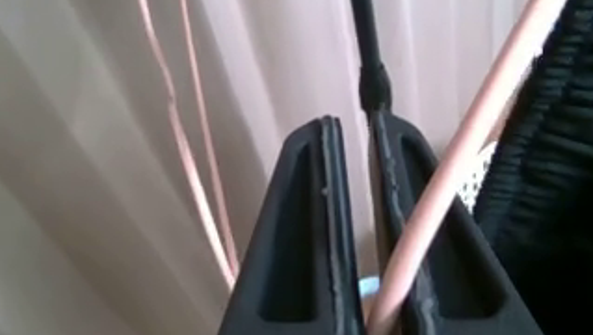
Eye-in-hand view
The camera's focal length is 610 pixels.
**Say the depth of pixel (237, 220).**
100.5 centimeters

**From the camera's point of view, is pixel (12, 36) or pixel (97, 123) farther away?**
pixel (97, 123)

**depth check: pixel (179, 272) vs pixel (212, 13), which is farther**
pixel (179, 272)

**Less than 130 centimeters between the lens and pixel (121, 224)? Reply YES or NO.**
YES

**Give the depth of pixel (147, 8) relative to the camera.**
71.0 centimeters

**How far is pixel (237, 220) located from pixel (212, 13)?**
36.8 centimeters

